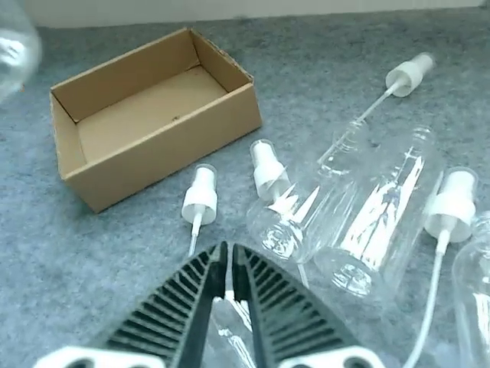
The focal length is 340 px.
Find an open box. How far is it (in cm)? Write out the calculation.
Pixel: (161, 153)
Endpoints: (57, 159), (238, 63)
Size in the image = √((238 − 57)² + (159 − 63)²) = 205 px
Actual size ≈ 15.7 cm
Distance from the camera = focal length × actual size ÷ size in the image = 340 × 15.7 ÷ 205 = 26.0 cm
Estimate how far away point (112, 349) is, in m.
0.08
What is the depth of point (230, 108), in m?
0.26
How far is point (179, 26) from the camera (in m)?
0.47
